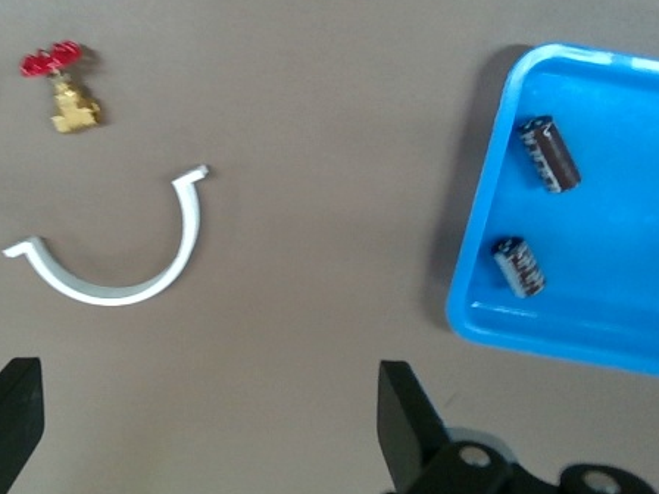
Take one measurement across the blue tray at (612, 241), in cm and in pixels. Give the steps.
Physical size ≈ 26.1 cm
Edges: (576, 359), (629, 56)
Size in the image = √((629 - 576)² + (359 - 56)²) = 308 px
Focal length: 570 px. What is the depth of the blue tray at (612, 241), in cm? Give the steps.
Depth = focal length × physical size / size in the image = 570 × 26.1 / 308 = 48.3 cm
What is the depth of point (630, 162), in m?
0.491
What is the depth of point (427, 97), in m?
0.489
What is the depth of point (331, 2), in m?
0.477
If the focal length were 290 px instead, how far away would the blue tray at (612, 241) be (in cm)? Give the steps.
Depth = focal length × physical size / size in the image = 290 × 26.1 / 308 = 24.6 cm
